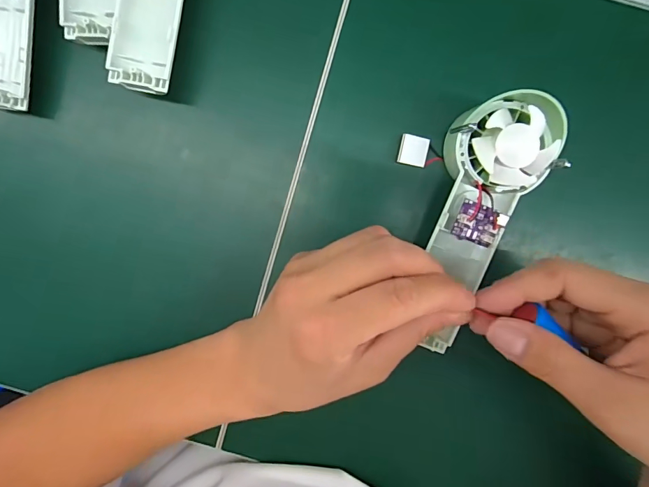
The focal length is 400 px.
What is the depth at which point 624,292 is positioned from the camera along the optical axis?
0.591ft

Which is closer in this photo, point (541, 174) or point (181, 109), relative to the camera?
point (541, 174)

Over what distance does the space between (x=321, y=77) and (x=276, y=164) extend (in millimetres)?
71

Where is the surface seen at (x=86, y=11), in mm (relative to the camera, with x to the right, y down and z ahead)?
(-164, -161, 266)

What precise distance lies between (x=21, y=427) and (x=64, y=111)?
0.22m

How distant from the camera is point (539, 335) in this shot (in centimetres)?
19.0

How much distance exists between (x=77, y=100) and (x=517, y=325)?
32.5cm

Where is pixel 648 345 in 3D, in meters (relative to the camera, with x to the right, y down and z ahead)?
(0.140, 0.043, 0.176)

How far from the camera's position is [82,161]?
0.30m

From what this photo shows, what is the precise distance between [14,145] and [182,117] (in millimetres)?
134

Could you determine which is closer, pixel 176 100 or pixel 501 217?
pixel 501 217

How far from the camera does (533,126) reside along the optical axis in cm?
23.2

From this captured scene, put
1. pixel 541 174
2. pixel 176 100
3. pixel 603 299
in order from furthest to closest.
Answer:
pixel 176 100 > pixel 541 174 > pixel 603 299

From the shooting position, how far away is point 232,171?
0.29m

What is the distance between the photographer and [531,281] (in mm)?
197

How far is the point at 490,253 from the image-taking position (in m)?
0.26

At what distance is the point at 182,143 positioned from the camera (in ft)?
0.95

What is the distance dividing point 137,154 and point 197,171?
47 mm

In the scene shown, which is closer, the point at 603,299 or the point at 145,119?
the point at 603,299

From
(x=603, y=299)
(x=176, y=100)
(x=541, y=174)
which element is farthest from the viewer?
(x=176, y=100)

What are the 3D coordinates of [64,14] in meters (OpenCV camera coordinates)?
(-0.176, -0.156, 0.262)

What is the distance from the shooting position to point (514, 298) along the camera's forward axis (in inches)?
7.89
